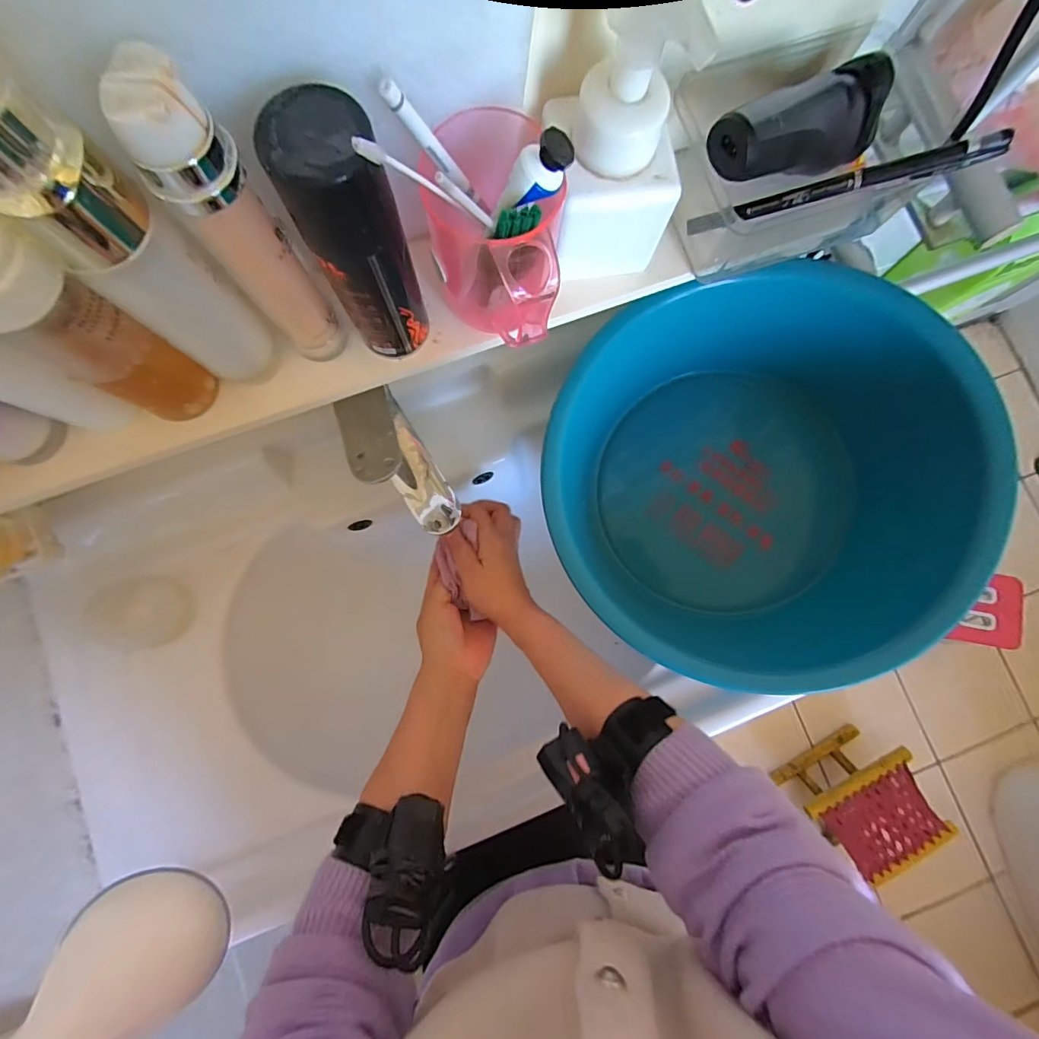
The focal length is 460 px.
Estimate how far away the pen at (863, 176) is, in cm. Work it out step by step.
Edge pixels: (736, 216), (1011, 140)
Physical span across the line of sight ≈ 16.7 cm
Span in pixels = sqrt((1011 - 736)^2 + (216 - 140)^2) = 285 px
Distance = focal length * physical span / span in pixels = 460 * 16.7 / 285 = 27.0 cm
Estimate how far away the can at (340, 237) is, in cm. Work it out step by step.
Edge pixels: (283, 90), (423, 343)
Physical span across the line of sight ≈ 14.6 cm
Span in pixels = sqrt((423 - 283)^2 + (343 - 90)^2) = 289 px
Distance = focal length * physical span / span in pixels = 460 * 14.6 / 289 = 23.2 cm
